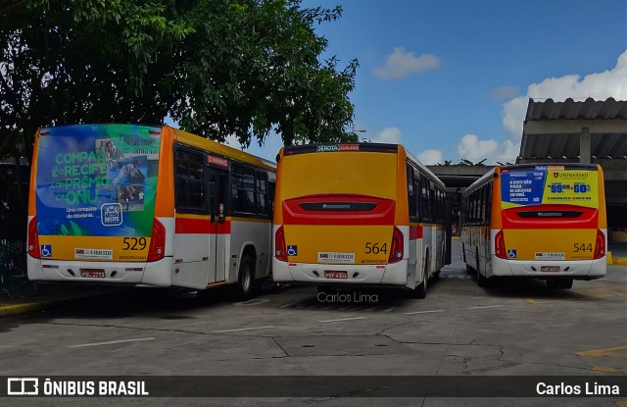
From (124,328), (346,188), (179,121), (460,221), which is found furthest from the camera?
(460,221)

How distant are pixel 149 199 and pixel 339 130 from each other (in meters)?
10.3

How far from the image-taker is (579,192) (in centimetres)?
1641

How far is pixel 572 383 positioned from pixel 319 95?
533 inches

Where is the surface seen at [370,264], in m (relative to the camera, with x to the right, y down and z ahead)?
(1.07, 1.13, 13.14)

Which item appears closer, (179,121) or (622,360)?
(622,360)

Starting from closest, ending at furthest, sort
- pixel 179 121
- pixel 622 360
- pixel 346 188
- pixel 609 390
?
pixel 609 390, pixel 622 360, pixel 346 188, pixel 179 121

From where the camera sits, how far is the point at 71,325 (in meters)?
11.5

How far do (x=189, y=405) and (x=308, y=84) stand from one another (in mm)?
14017

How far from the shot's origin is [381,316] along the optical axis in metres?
12.8

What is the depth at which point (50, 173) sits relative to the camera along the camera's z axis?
12500 millimetres

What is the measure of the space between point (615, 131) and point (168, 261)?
30.1m

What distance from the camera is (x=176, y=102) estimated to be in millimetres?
20031

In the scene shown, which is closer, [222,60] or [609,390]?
[609,390]

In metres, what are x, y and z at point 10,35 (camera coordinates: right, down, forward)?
(-7.50, -4.14, 17.44)

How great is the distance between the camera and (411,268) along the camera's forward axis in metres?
13.9

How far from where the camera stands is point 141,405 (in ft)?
20.4

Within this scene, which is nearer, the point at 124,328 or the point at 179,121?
the point at 124,328

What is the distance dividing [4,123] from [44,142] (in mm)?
6888

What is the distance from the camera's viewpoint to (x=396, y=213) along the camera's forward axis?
13.2 m

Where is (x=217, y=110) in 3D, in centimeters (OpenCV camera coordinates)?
(-263, -257, 1944)

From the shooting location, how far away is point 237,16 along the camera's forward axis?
17891 millimetres

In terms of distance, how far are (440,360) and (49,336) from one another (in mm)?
5617
